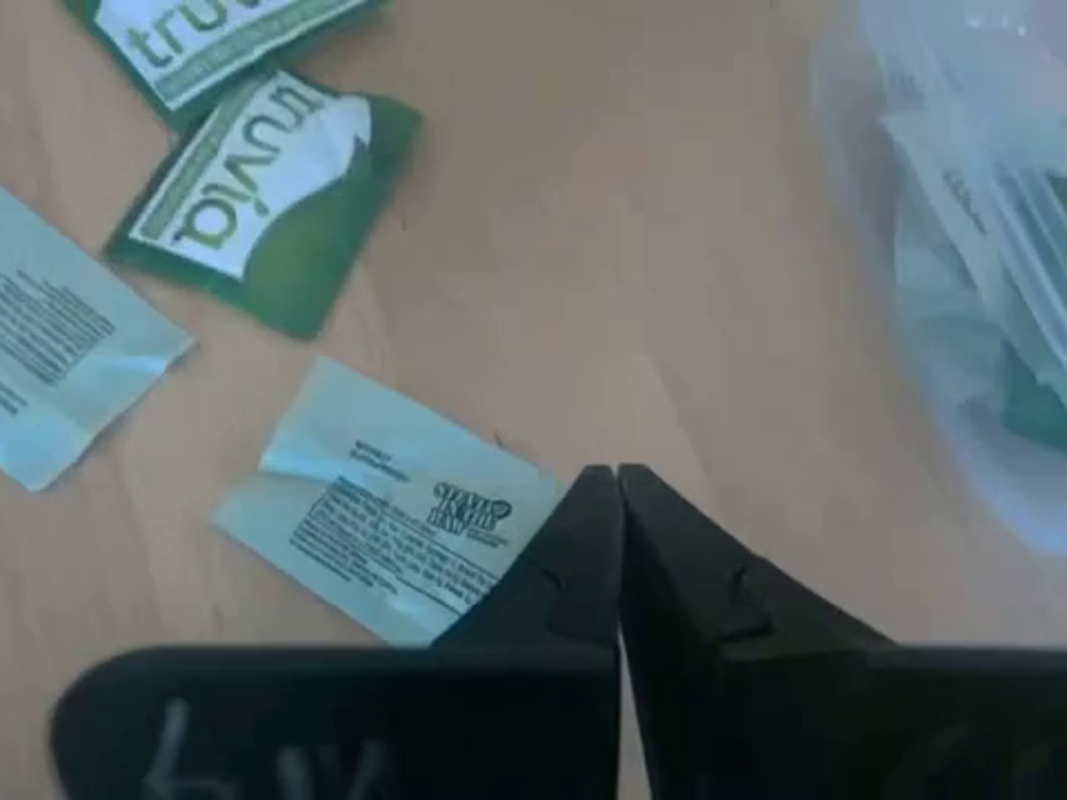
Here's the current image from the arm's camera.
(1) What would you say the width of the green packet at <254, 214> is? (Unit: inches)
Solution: 1.5
